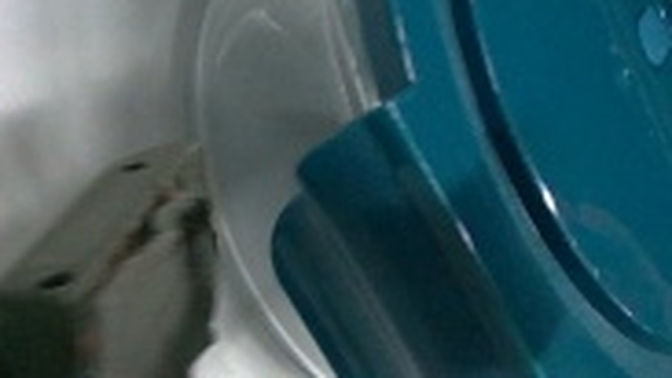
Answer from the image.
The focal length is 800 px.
> Can you measure the lid seen at (x=571, y=100) to point (x=299, y=236)?
Looks like 0.056m.
> camera to the lid seen at (x=571, y=100) distance pls
About 0.132m.
> Range to point (x=236, y=82)?
0.148m.
